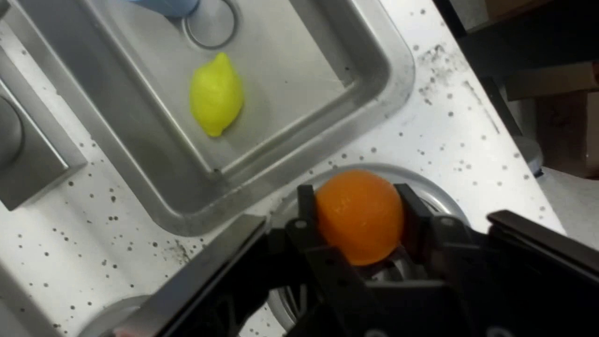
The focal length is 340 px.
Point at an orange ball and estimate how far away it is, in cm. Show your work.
Location: (358, 200)
Edge pixels: (356, 170), (365, 265)
Apparent size = √((365 - 356)² + (265 - 170)²) = 95 px
Physical size ≈ 4.4 cm
Distance = focal length × physical size / apparent size = 340 × 4.4 / 95 = 15.7 cm
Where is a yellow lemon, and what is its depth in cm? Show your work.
Location: (215, 89)
Edge pixels: (197, 69), (234, 119)
Apparent size = √((234 - 197)² + (119 - 69)²) = 62 px
Physical size ≈ 4.4 cm
Distance = focal length × physical size / apparent size = 340 × 4.4 / 62 = 24.1 cm
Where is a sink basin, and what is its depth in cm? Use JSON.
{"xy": [319, 53], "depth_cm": 25.5}
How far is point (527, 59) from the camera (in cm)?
50.1
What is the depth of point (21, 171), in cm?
21.4
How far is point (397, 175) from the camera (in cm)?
21.4
